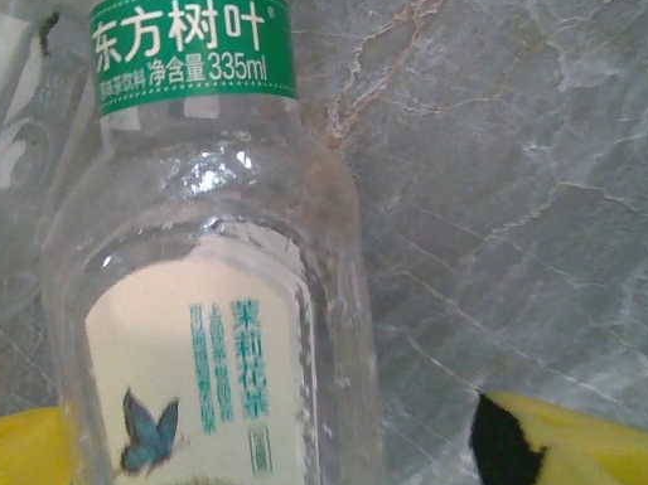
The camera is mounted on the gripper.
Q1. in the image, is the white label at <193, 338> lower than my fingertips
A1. No.

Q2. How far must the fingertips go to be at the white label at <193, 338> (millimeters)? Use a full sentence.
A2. Right now, the white label at <193, 338> is 32 mm from the gripper tips.

